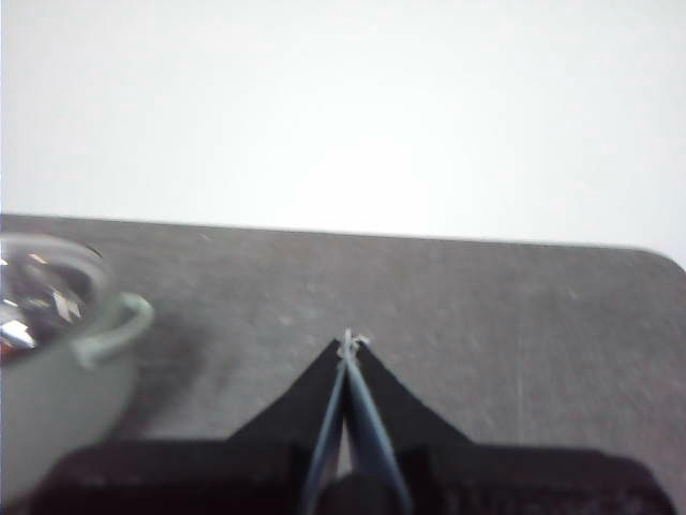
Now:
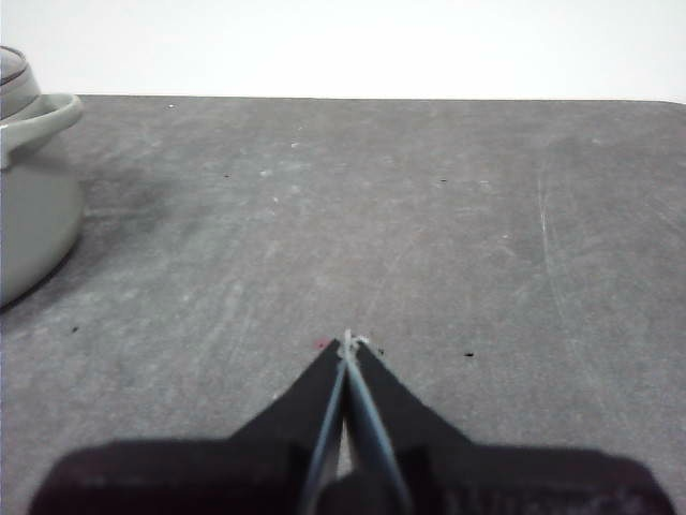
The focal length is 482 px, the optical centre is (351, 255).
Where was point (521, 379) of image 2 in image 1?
out of view
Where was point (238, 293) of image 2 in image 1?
hidden
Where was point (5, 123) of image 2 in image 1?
[94, 330]
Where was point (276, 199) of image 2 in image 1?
[293, 350]
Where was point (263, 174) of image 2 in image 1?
[283, 321]
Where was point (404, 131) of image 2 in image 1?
[406, 275]
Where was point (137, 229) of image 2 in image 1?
[178, 381]
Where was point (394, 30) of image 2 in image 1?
[400, 184]
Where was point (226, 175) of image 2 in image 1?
[252, 322]
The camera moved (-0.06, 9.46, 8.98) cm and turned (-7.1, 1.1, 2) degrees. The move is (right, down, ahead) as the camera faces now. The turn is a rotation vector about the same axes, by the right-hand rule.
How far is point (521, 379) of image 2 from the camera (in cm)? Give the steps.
In image 1: out of view, so can't triangulate
Depth by eye ~ 26.8 cm
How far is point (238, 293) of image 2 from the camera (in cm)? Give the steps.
In image 1: hidden, so can't triangulate
Depth by eye ~ 33.4 cm
